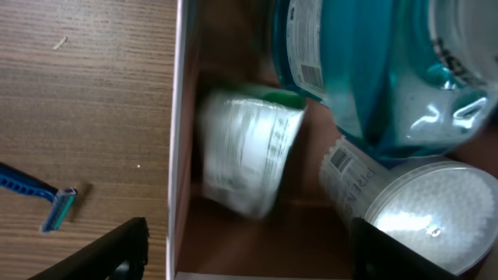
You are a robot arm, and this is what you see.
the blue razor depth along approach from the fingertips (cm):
8.2
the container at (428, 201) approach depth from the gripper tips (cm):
3.5
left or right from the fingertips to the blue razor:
left
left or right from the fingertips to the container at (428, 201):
right
